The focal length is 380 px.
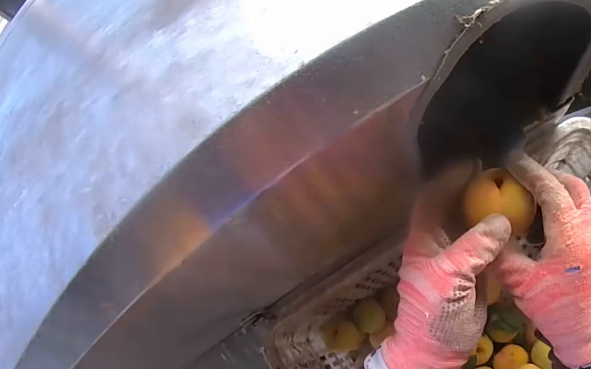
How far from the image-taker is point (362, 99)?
0.651 ft

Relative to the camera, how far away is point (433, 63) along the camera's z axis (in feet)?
0.628

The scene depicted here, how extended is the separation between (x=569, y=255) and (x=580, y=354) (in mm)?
80

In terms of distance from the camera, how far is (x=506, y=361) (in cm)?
50.8

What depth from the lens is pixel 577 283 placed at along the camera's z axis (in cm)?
18.7

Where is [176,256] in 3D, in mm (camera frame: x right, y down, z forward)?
(-75, 40, 224)

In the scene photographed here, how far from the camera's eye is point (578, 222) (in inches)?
7.66

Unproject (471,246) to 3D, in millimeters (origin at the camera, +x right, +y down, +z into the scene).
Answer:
(111, 39, 221)

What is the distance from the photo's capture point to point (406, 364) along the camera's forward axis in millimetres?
228

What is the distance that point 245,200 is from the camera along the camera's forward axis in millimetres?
214

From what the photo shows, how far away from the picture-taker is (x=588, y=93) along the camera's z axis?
1302 mm

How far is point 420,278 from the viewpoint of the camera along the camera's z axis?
0.761 ft

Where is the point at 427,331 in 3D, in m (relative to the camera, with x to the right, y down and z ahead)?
(0.082, 0.094, 0.220)
